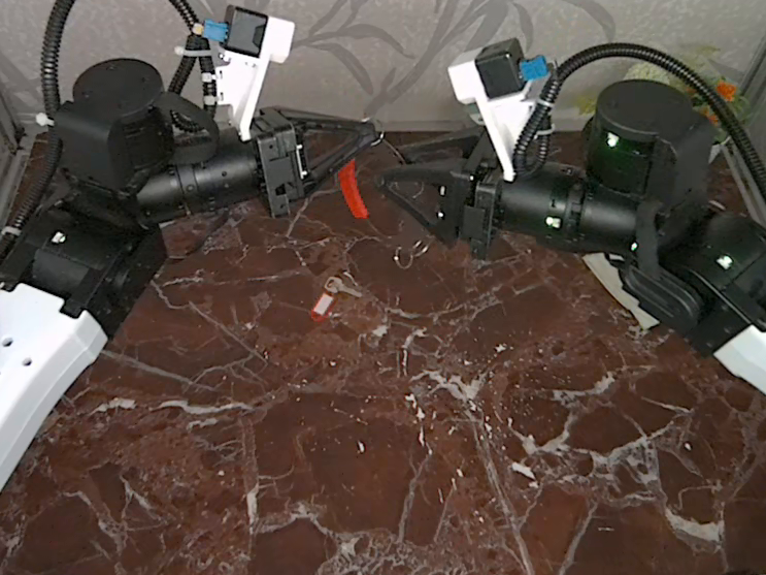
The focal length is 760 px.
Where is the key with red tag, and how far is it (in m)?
(333, 287), 1.050 m
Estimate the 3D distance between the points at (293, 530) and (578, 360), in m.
0.417
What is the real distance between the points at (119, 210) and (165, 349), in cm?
51.8
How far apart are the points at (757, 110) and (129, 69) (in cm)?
108.1
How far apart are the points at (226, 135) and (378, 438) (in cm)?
50.2
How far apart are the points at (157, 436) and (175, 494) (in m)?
0.079
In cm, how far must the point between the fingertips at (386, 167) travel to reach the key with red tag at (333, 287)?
46.8
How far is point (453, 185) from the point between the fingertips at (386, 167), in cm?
8.0
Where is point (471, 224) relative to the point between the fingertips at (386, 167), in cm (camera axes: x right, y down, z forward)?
5.6, 4.3, -7.0
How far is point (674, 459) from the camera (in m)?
0.895
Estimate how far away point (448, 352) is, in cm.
98.3
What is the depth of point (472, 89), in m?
0.527
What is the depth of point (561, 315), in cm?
102.2
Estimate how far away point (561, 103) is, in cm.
52.1
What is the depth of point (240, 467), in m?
0.888
